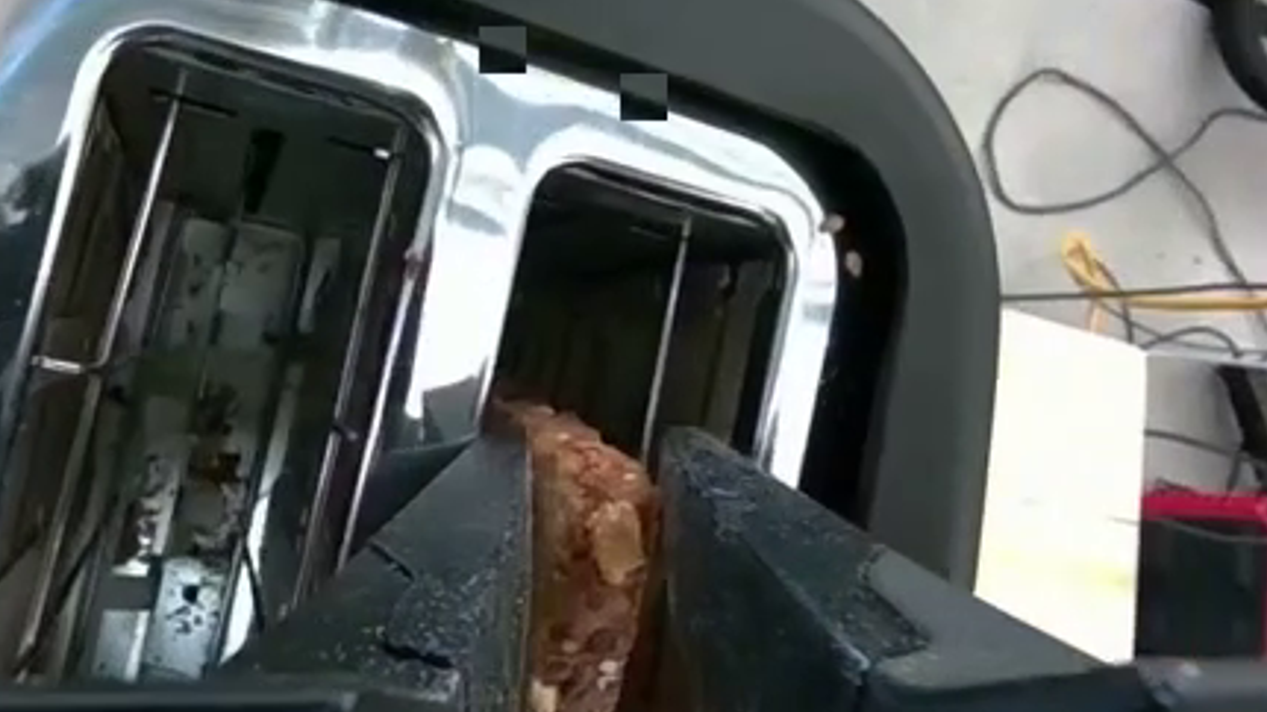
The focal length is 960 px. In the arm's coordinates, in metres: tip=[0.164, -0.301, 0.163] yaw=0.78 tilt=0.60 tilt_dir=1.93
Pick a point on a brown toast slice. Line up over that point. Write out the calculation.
Brown toast slice: pixel (574, 528)
Going straight down, the gripper lands at: (608, 482)
Offset right in the image ≈ -0.004 m
Offset up in the image ≈ -0.004 m
Image right, in the arm's axes = (cos(yaw), sin(yaw)) = (cos(0.78), sin(0.78)) = (0.711, 0.703)
Image up, in the arm's axes = (-sin(yaw), cos(yaw)) = (-0.703, 0.711)
Move = offset right × image right + offset up × image up = -0.004 × (0.711, 0.703) + (-0.004) × (-0.703, 0.711) = (0.000, -0.006) m
Target = tip + move = (0.164, -0.301) + (0.000, -0.006) = (0.164, -0.307) m
Distance to move = √(0.000² + (-0.006)²) = 0.006 m
Lined up before the move (within 0.02 m)? 0.006 < 0.02, so yes
